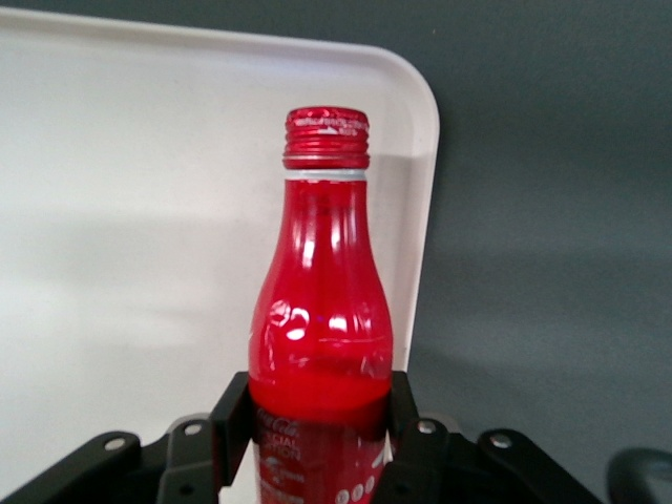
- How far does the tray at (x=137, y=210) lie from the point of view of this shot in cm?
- 20.0 cm
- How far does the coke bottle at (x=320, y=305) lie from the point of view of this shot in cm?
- 11.8 cm
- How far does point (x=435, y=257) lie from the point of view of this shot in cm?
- 20.1 cm
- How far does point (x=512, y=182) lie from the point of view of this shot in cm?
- 19.6 cm
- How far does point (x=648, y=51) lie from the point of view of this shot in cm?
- 18.8 cm
